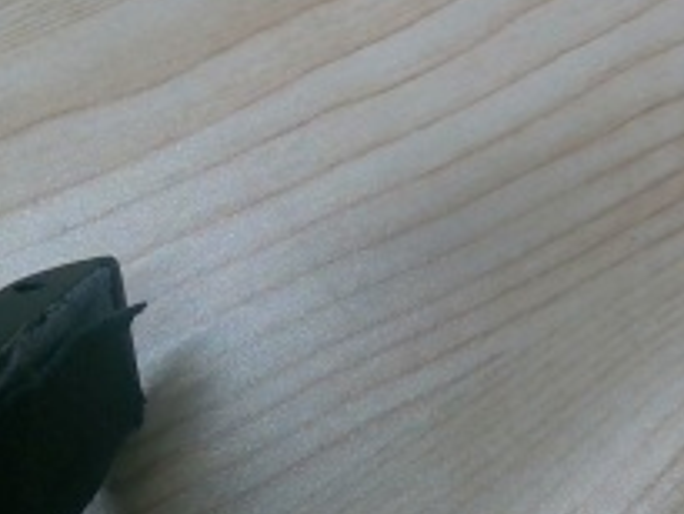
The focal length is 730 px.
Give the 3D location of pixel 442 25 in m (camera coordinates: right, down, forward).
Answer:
(0.020, -0.046, 0.146)

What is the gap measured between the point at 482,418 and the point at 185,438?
4.9 cm

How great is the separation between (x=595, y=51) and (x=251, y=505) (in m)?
0.106

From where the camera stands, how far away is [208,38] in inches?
5.91

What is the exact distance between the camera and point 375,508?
114mm

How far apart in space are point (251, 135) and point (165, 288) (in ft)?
0.108

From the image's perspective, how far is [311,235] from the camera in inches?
5.26

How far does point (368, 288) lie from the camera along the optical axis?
12.8 centimetres

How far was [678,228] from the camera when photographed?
0.417 ft

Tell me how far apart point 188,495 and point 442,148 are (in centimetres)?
7.5

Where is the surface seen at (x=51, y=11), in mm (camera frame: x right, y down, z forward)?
(-58, -50, 158)

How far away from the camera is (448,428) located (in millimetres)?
118

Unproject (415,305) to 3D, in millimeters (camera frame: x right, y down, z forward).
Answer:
(13, 9, 126)

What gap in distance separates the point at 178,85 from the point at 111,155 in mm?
19

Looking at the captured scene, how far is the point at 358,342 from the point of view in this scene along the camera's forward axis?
0.410 ft

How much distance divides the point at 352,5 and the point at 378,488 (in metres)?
0.095

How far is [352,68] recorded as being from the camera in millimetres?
144

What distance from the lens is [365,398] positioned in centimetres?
12.1
